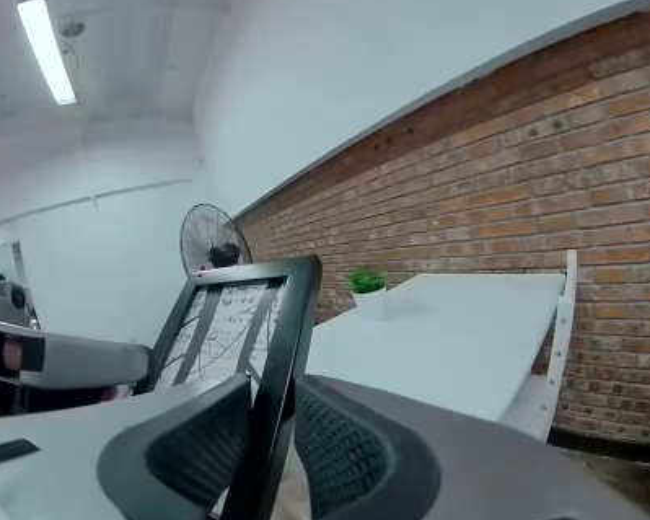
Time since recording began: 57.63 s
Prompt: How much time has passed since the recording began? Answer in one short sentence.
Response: 57.63 seconds have passed since the recording began.

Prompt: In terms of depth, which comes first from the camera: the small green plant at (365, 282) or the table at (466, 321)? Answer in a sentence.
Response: Between the table at (466, 321) and the small green plant at (365, 282), the nearer to the camera turns out to be the table.

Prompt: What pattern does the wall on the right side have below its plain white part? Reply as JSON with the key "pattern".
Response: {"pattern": "rows of reddish-brown bricks"}

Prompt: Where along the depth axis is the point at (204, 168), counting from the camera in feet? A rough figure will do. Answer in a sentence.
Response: The scene depth at the point at (204, 168) is 10 feet.

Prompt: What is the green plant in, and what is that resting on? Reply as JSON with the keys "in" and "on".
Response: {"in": "white pot", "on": "white table"}

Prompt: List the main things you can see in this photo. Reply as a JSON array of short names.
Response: ["gripper fingers", "black frame", "fan", "potted plant", "white table", "brick wall", "ceiling light"]

